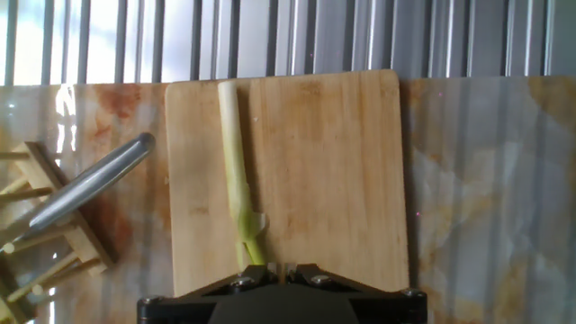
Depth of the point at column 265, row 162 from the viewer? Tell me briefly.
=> Roughly 409 mm.
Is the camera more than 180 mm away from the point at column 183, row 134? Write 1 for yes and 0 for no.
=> 1
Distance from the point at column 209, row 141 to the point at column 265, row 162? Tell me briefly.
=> Around 61 mm.
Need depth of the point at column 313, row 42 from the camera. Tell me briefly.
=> Roughly 424 mm from the viewpoint.
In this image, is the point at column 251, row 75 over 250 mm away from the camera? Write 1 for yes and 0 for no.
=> 1
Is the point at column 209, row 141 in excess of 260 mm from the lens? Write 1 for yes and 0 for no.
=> 1
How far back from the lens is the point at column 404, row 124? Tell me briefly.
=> It's roughly 418 mm from the lens.
